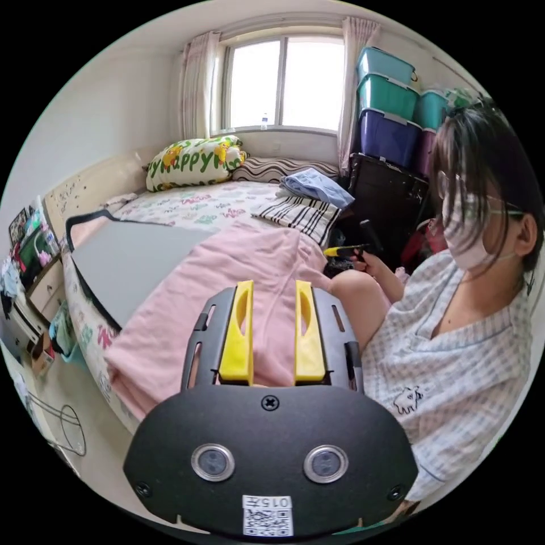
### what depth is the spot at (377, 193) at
~87.4 centimeters

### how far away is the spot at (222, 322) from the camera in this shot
~8.4 centimeters

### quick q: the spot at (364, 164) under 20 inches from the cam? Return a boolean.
false

